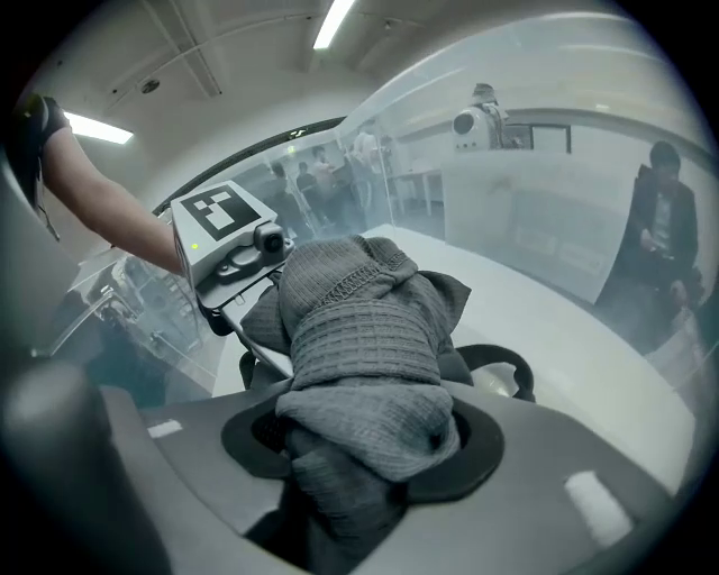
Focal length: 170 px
Pixel (240,152) lies at roughly 2.049 m from the camera.
The image puts pixel (269,343) at a depth of 0.100 m.
The distance between the lens and pixel (278,347) is 0.100 m.
The distance of pixel (269,343) from pixel (278,347) is about 0.007 m.
